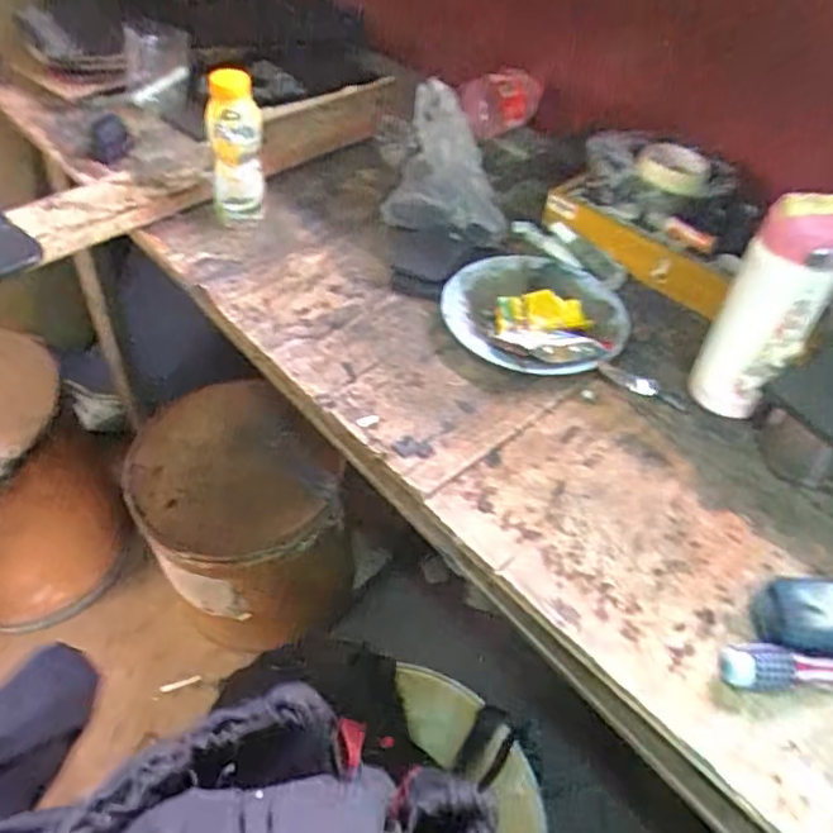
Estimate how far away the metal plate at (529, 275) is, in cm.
76.7
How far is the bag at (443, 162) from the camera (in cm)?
87.6
